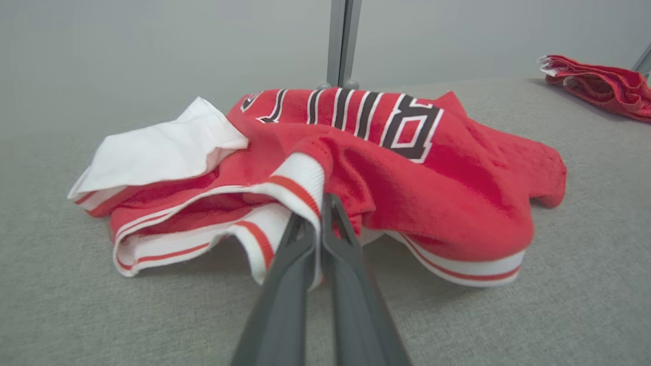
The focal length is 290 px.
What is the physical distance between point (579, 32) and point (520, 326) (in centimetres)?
96.0

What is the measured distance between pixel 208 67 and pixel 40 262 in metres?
0.473

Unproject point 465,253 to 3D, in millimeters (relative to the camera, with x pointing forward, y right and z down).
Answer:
(133, 66, 33)

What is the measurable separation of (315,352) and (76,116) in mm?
667

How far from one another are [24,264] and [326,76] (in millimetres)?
581

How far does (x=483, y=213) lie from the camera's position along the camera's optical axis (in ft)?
0.460

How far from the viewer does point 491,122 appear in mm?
332

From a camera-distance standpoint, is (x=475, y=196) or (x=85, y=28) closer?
(x=475, y=196)

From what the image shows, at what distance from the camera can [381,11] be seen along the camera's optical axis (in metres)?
0.579

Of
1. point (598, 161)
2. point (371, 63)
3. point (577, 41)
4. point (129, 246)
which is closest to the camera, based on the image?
point (129, 246)

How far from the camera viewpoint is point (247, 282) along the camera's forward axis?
17.3 centimetres

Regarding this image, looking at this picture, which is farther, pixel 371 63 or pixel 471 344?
pixel 371 63

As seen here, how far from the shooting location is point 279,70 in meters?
0.597

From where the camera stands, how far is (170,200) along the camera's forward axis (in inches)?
7.15

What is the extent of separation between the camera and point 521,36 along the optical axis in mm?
708

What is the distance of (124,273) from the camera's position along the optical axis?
171 mm

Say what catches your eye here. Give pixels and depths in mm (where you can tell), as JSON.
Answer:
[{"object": "red cloth", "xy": [622, 89], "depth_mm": 335}, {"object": "garment", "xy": [419, 180]}]

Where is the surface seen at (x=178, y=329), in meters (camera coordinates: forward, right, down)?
(0.152, -0.080, 0.080)
